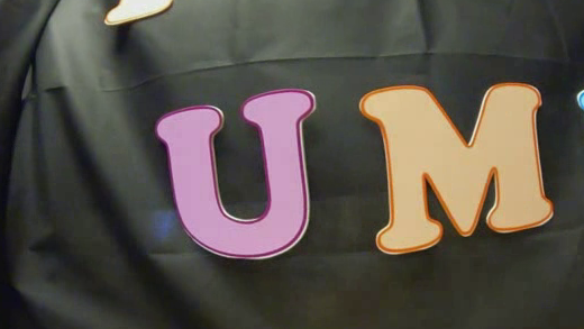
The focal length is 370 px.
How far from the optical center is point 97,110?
68.8cm

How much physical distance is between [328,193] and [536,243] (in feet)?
1.24

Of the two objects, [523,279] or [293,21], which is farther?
[293,21]

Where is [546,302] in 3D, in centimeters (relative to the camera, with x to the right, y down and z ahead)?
(45.6, 27.7, 48.4)

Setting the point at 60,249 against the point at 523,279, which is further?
the point at 60,249

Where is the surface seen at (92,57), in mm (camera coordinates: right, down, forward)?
(-463, -286, 705)

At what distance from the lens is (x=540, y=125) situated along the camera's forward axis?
1.680 feet

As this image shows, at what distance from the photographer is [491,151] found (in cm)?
52.8

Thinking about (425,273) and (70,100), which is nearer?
(425,273)

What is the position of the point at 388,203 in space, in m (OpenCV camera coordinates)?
(0.155, 0.071, 0.563)

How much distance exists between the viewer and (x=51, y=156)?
682 mm

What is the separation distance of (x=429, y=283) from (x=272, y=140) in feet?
1.26

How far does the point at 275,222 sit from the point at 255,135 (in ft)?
0.57

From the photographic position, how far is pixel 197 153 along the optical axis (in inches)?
25.14

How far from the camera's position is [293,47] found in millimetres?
615

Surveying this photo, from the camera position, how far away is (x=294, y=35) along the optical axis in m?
0.62

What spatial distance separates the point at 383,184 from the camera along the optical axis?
0.57 meters

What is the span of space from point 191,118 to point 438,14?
1.633ft

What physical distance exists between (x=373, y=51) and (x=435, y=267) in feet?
1.43

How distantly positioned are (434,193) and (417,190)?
30 millimetres

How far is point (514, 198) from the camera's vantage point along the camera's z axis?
1.686 ft
